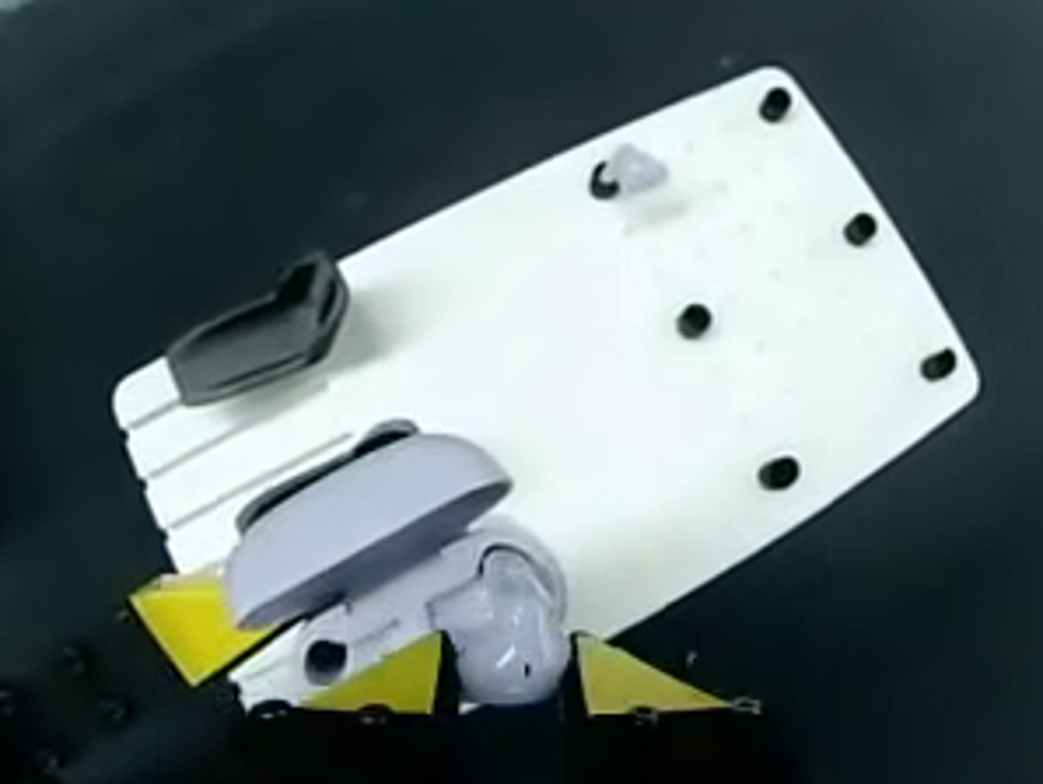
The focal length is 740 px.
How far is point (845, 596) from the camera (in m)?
0.242
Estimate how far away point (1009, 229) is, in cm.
27.4
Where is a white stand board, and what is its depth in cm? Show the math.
Position in the image: (516, 320)
Edge pixels: (448, 211), (650, 614)
Apparent size = √((650 - 448)² + (614 - 211)²) = 451 px
Physical size ≈ 15.8 cm
Depth = focal length · physical size / apparent size = 740 · 15.8 / 451 = 25.9 cm
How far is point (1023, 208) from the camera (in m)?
0.277
